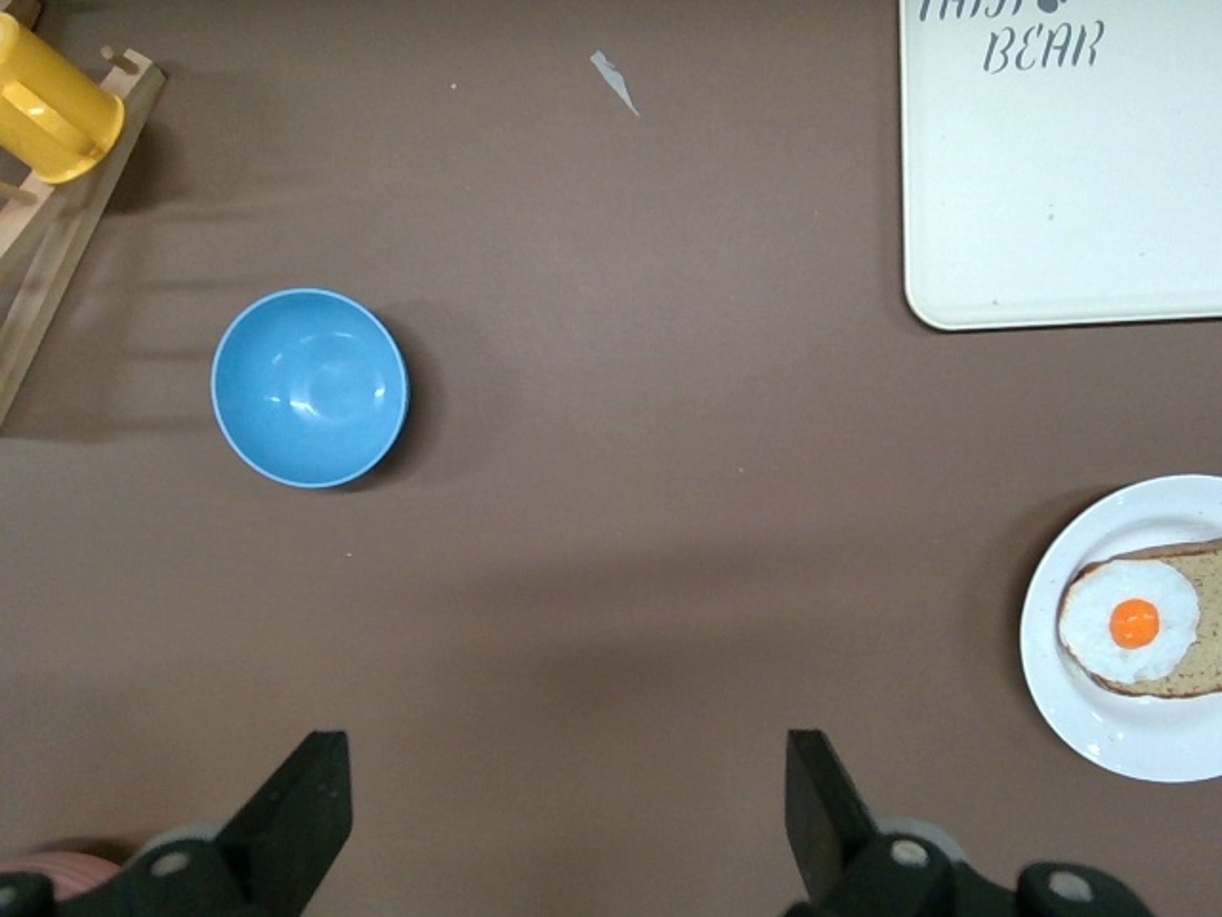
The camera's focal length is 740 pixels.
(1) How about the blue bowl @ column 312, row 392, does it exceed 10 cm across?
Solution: yes
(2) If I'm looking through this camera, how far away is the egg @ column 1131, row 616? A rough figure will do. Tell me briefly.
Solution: Maybe 53 cm.
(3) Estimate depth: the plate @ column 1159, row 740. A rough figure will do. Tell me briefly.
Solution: About 54 cm.
